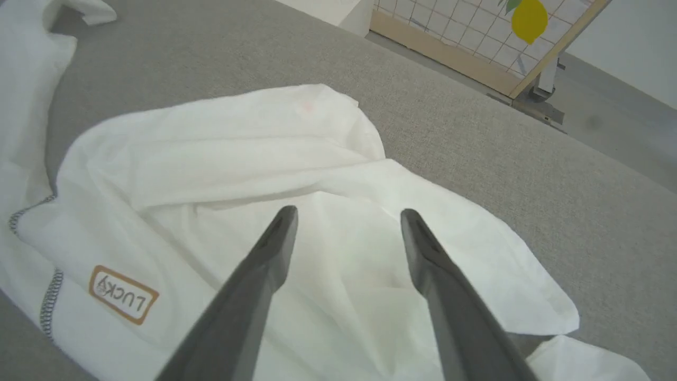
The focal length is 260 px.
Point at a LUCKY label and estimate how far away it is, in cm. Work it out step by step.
Location: (122, 295)
Endpoints: (111, 308), (129, 278)
Apparent size = √((129 − 111)² + (308 − 278)²) = 35 px
Physical size ≈ 2.2 cm
Depth = focal length × physical size ÷ apparent size = 260 × 2.2 ÷ 35 = 16.3 cm
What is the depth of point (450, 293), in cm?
6.9
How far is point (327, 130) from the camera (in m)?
0.215
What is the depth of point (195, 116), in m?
0.214
